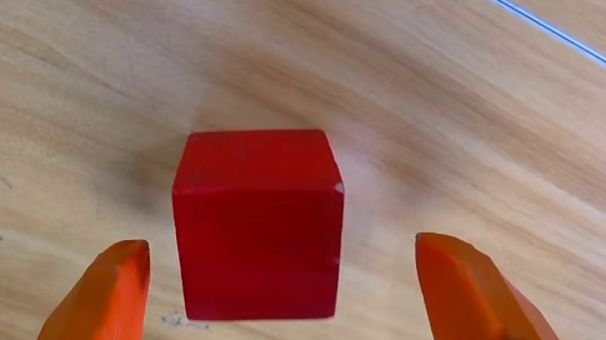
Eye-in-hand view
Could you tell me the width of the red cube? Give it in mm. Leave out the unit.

39

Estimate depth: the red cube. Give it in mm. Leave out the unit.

113

